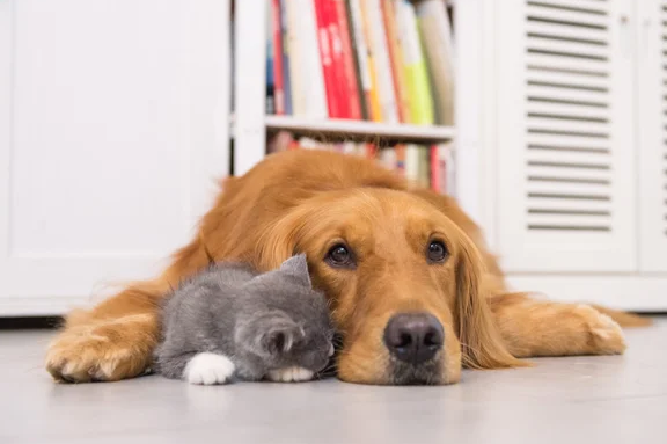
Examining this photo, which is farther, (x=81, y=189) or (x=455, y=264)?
(x=81, y=189)

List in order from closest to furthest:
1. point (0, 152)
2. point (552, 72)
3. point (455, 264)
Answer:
point (455, 264) → point (0, 152) → point (552, 72)

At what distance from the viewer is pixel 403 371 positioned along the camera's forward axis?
1.35 metres

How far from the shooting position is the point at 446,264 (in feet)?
5.45

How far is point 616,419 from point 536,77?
2419 millimetres

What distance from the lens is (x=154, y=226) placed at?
285 cm

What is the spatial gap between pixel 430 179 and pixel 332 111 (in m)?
0.49

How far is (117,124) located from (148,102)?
14cm

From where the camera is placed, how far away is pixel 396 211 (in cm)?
165

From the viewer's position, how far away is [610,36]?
3.40 m

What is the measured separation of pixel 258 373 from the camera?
1391 millimetres

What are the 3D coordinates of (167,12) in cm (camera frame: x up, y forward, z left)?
(78, 286, 62)

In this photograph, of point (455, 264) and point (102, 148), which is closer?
point (455, 264)

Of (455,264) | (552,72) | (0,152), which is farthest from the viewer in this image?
(552,72)

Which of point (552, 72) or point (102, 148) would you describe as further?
point (552, 72)

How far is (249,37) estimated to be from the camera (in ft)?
9.30

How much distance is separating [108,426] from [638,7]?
3183 millimetres

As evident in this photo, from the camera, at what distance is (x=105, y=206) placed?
111 inches

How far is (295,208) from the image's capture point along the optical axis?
1817 mm

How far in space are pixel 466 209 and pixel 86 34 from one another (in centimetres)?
159

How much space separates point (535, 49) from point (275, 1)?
1.14 m

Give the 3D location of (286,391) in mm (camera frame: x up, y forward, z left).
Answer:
(-286, 1300, 79)

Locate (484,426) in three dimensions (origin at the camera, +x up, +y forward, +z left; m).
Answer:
(-0.27, 1.01, -0.20)
